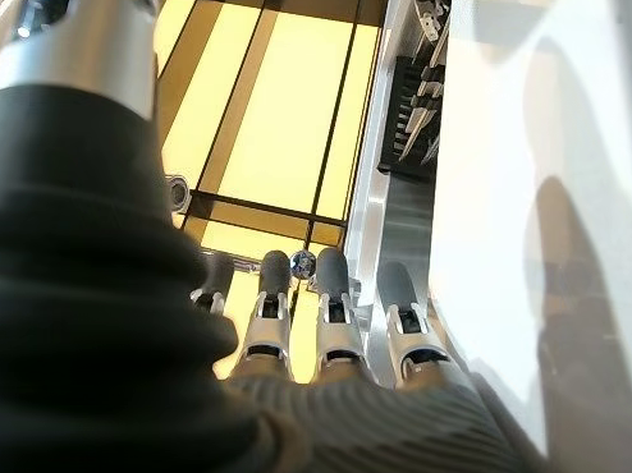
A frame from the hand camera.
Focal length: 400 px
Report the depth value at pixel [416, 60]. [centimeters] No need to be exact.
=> 64 cm
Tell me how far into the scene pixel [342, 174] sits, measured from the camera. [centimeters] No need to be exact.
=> 74 cm
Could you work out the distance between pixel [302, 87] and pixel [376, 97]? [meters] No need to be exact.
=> 0.18 m
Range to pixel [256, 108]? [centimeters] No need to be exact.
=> 81 cm
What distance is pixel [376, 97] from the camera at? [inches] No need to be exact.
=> 29 in
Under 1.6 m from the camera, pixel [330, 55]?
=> yes
